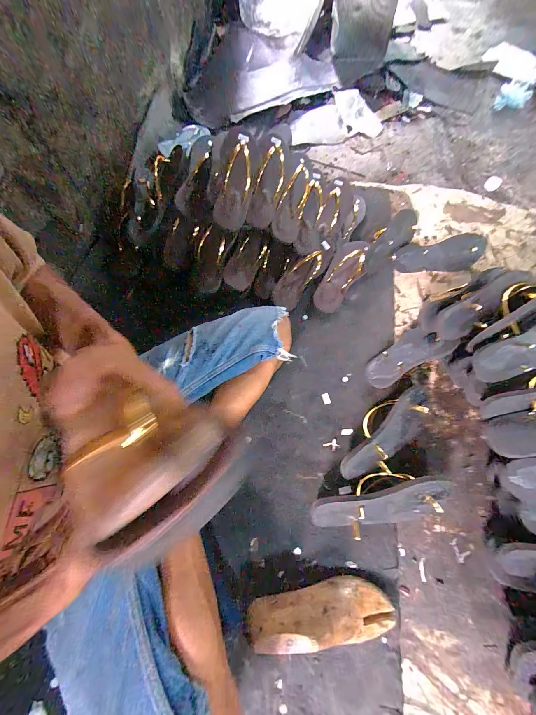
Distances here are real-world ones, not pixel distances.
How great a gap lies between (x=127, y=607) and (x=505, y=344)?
751 millimetres

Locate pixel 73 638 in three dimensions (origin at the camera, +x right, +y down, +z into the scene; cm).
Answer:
(-24.3, 35.1, 33.3)

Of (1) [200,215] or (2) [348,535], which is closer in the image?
(2) [348,535]

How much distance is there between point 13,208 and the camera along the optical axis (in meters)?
0.48

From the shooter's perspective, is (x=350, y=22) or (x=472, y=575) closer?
(x=472, y=575)

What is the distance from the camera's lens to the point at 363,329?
67.7 centimetres

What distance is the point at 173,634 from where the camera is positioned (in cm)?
33.5

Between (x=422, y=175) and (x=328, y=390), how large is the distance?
85.7 cm

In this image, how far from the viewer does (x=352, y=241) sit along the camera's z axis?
0.77 metres

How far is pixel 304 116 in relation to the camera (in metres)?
1.04

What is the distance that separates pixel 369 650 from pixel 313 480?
26.4cm

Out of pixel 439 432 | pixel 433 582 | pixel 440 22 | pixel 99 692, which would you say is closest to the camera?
pixel 99 692

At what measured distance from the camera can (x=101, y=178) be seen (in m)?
0.51

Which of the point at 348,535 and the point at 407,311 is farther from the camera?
the point at 407,311

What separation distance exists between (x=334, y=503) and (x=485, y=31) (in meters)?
2.24

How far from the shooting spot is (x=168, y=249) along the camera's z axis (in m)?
0.68

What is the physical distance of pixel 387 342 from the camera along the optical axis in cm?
65.2

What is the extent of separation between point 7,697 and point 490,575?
0.81 meters

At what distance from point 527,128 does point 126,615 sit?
1.86 m

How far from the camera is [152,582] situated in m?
0.36

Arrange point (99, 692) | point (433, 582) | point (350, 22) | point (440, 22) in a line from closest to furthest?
1. point (99, 692)
2. point (433, 582)
3. point (350, 22)
4. point (440, 22)

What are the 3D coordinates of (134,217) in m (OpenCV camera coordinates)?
(-0.310, -0.324, 0.616)

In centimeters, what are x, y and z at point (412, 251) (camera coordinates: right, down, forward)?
(41.2, -30.4, 76.1)
